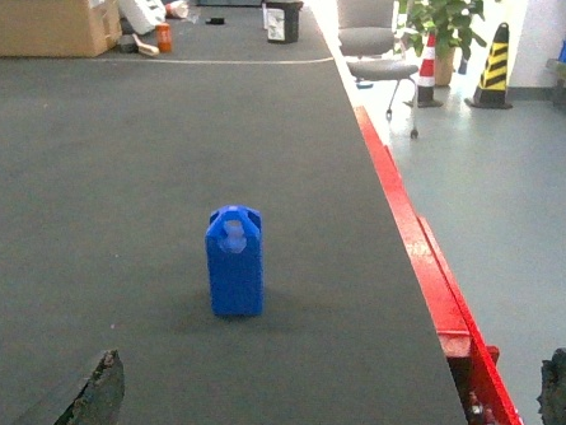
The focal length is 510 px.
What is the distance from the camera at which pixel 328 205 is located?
67.3 centimetres

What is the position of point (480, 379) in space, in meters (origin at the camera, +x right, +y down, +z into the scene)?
(0.161, 0.137, 0.406)

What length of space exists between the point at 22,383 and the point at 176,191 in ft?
1.220

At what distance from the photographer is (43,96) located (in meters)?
1.165

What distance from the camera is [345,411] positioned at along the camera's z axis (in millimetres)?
359

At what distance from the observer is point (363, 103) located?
3.619 ft

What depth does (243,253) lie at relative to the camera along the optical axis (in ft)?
1.401

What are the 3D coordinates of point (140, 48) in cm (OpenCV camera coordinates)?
(-44.3, -50.4, 161.9)

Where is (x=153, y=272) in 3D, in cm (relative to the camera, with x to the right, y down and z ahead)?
(-13.4, 6.3, 52.2)

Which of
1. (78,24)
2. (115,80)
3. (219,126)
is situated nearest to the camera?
(219,126)

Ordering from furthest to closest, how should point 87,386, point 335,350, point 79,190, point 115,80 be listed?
point 115,80 → point 79,190 → point 335,350 → point 87,386

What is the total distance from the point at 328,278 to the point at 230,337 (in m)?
0.131

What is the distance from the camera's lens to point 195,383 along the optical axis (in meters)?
0.383

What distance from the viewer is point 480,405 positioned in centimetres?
39.6

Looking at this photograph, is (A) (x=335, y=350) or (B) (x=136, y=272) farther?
(B) (x=136, y=272)

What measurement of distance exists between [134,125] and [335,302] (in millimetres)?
652

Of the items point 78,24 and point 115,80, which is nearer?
point 115,80

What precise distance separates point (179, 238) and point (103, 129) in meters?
0.469

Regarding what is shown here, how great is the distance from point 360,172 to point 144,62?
38.56 inches

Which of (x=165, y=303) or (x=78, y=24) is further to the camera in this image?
(x=78, y=24)

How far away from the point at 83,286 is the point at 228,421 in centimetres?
23.1

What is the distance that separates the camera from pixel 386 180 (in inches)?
29.96

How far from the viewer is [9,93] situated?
1185 mm
